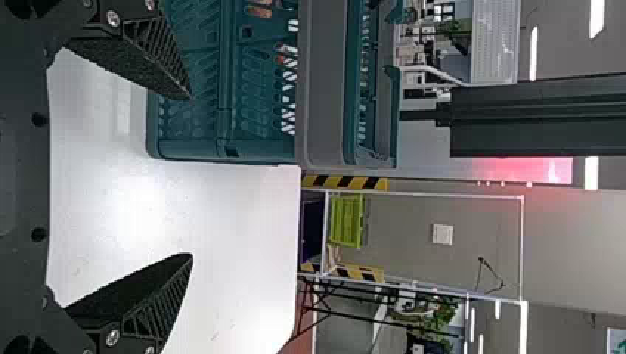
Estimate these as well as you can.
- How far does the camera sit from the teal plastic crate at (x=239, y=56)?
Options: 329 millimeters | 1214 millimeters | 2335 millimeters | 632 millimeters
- 329 millimeters
